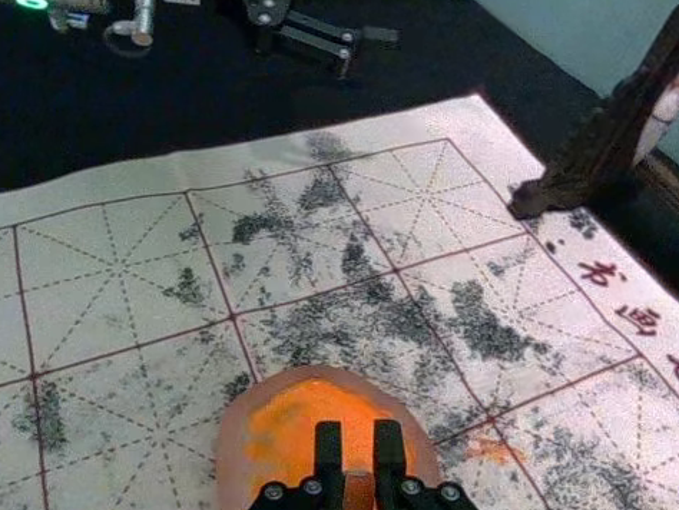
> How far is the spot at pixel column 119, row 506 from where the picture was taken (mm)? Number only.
231
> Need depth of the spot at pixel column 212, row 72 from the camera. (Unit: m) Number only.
0.441
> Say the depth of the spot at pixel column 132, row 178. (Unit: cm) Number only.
35.4
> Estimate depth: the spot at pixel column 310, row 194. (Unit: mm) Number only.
365
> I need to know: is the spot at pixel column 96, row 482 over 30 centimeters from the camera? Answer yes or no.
No.
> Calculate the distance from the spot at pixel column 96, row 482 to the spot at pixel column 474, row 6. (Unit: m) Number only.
0.538
